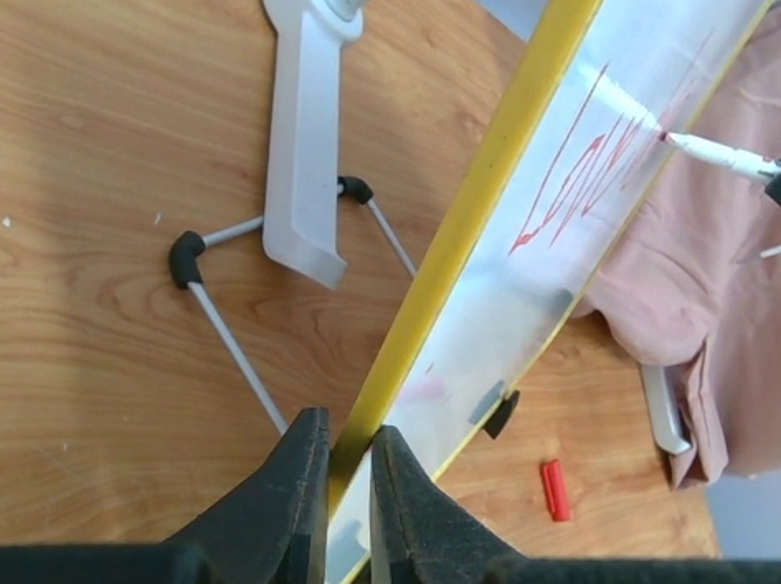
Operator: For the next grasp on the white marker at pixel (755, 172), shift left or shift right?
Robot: Going by the photo, right.
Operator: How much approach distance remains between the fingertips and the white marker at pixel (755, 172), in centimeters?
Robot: 16.0 centimeters in the pointing direction.
